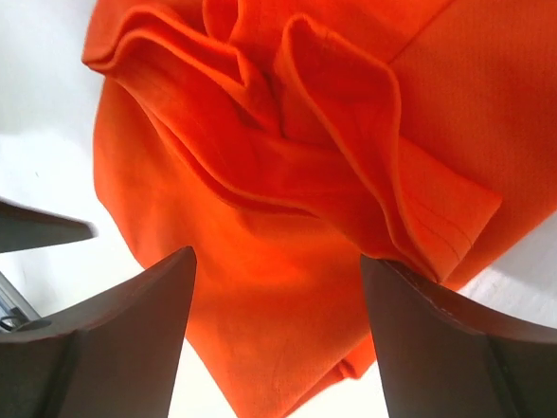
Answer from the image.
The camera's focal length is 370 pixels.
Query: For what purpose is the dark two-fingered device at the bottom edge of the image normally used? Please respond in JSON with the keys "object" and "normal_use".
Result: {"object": "gripper", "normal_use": "grasping and holding objects"}
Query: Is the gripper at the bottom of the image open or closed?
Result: It is open.
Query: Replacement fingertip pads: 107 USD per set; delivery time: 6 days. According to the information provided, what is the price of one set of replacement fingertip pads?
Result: 107 USD
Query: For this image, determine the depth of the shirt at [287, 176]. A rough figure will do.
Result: 15 centimeters.
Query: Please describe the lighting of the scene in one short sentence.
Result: The scene is brightly lit, with a nearly white background surface.
